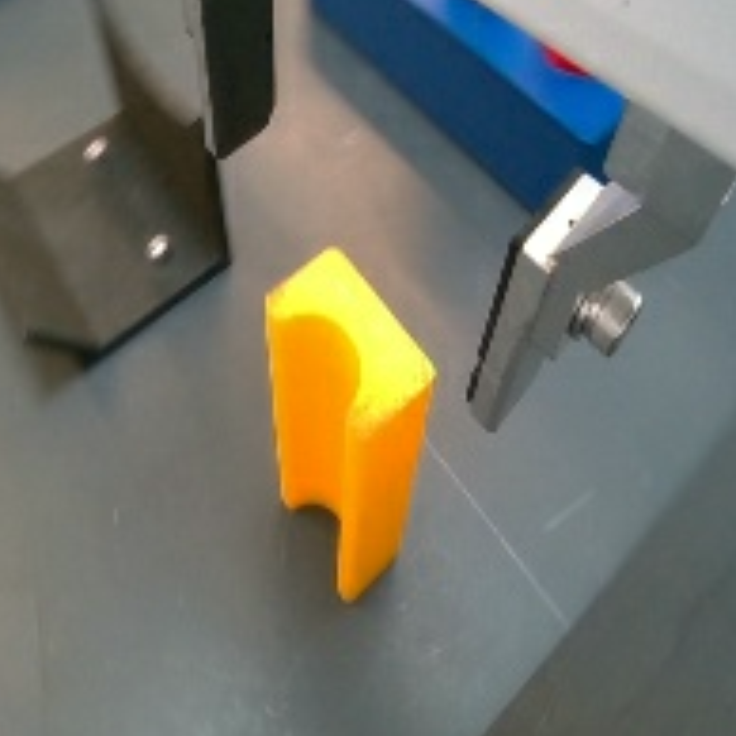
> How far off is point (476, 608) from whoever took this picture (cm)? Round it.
25 centimeters or so.
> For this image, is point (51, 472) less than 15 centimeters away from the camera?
No.
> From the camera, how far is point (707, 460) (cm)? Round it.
About 28 centimeters.
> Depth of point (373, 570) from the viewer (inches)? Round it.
About 9 inches from the camera.
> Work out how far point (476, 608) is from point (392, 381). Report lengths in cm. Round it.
Roughly 11 centimeters.
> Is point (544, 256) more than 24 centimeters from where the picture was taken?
No.
